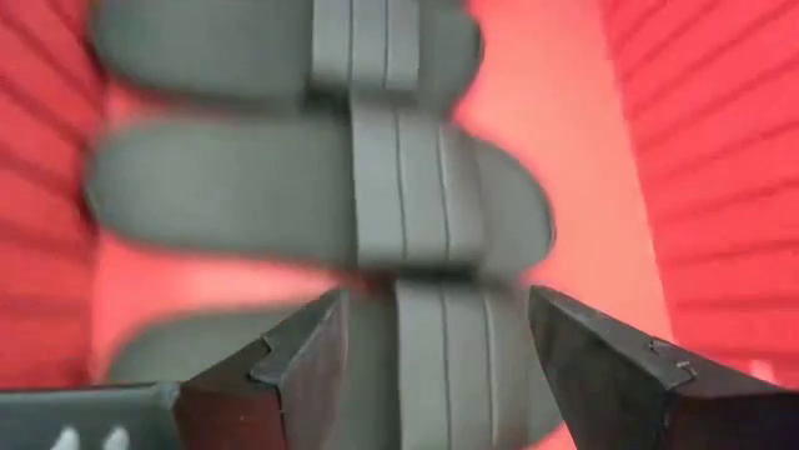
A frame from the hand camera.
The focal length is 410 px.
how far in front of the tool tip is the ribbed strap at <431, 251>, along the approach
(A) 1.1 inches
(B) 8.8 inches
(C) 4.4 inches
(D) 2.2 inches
(C)
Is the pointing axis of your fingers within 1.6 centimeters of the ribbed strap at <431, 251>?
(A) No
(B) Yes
(A)
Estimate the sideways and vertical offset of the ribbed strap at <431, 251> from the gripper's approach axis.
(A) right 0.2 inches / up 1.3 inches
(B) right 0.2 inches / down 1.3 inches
(B)
